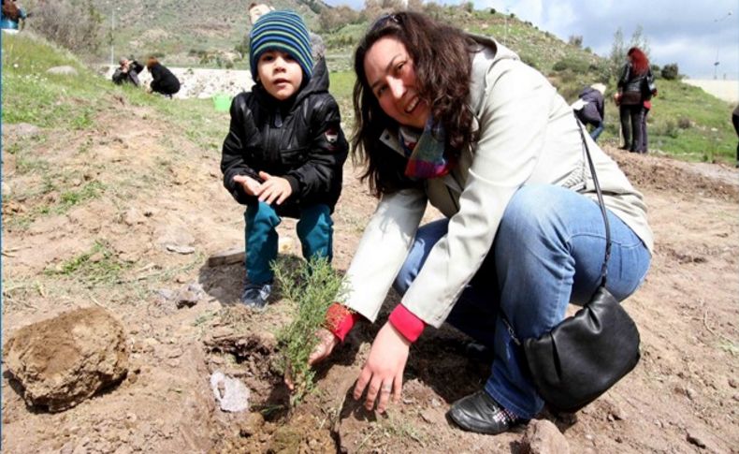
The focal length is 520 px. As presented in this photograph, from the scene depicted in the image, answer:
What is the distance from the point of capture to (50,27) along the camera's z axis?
19219mm

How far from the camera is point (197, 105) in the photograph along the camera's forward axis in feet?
33.9

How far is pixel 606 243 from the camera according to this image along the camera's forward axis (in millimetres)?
1693

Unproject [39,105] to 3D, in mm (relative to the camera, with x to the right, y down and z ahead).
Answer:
(-3380, -1247, 5375)

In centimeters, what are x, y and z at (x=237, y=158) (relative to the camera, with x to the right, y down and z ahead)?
(-59, -30, 232)

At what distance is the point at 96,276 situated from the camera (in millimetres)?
2627

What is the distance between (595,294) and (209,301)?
1652 mm

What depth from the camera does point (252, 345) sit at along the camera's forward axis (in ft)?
6.84

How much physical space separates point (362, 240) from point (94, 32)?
2459cm

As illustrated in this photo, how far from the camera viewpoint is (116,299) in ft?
7.94

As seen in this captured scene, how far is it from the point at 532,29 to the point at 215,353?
61.0 metres

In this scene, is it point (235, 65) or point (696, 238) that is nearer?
point (696, 238)

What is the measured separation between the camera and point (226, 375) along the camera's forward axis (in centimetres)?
202

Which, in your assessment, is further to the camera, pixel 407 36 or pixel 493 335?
pixel 493 335

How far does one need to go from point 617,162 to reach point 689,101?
889 inches

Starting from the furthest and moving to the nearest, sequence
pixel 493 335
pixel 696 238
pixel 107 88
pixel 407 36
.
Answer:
pixel 107 88 > pixel 696 238 > pixel 493 335 > pixel 407 36

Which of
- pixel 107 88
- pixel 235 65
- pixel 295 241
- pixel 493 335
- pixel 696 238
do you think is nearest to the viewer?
pixel 493 335

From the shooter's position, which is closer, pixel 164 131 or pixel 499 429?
pixel 499 429

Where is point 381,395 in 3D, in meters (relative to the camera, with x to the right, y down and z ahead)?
(0.03, 0.50, 1.55)

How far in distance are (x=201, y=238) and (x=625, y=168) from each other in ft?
20.6

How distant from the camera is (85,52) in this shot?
2033cm

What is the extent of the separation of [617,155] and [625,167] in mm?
548

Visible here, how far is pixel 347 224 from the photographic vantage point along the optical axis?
156 inches
